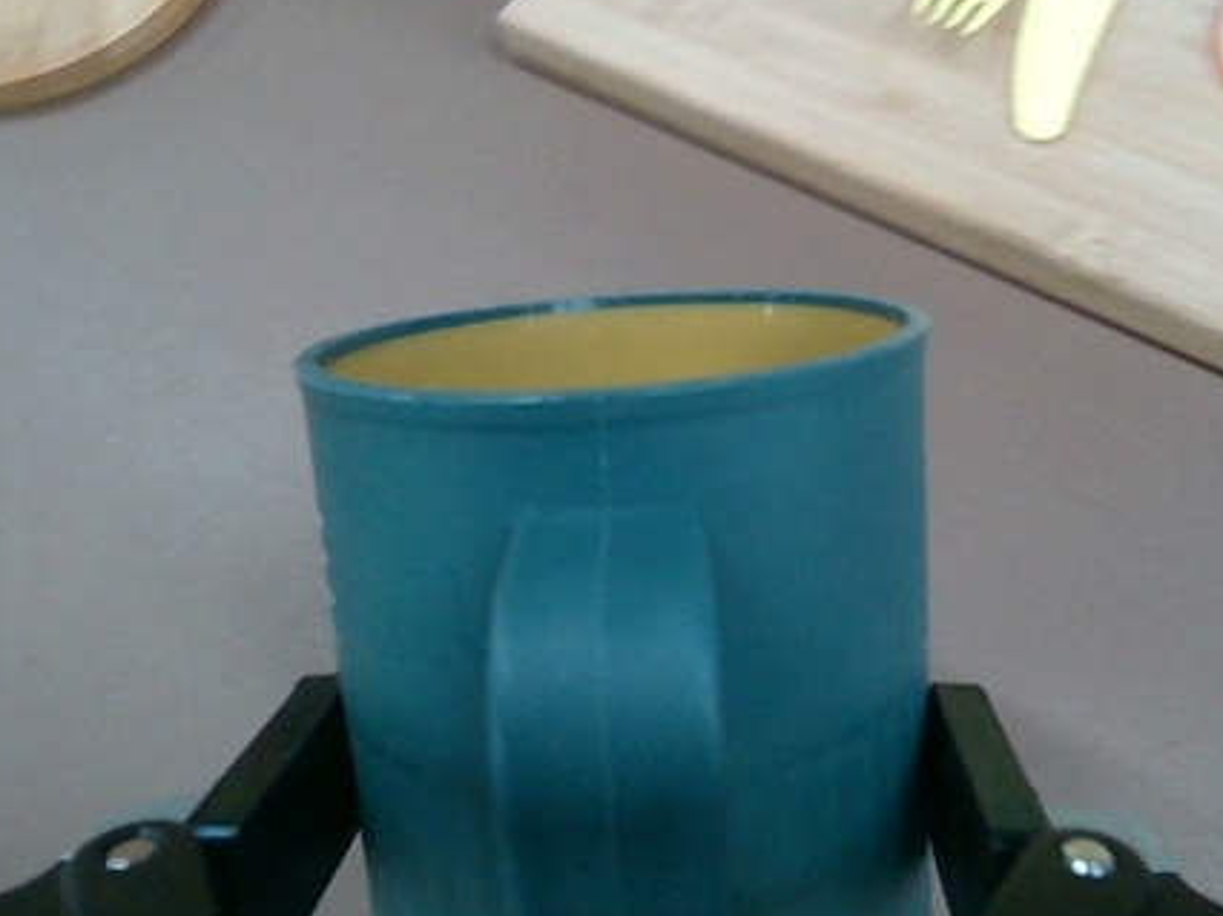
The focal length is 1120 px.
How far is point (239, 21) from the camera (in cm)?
36.5
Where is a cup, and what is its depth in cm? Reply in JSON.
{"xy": [624, 526], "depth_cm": 10.8}
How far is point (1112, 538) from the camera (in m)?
0.262
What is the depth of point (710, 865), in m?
0.098
